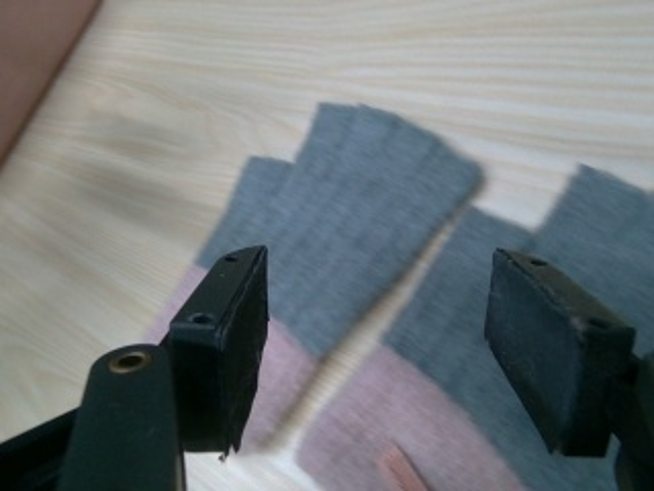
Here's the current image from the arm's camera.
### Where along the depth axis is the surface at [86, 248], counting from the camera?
Roughly 28.8 centimeters

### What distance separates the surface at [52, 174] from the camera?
Roughly 33.9 centimeters

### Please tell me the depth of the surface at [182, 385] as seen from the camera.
Roughly 7.1 centimeters

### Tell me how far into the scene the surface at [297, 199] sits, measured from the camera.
Roughly 21.1 centimeters

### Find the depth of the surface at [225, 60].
Roughly 29.2 centimeters

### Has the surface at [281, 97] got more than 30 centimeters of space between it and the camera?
No

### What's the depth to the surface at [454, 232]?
Roughly 17.3 centimeters

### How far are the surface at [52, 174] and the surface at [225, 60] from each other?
Roughly 16.4 centimeters

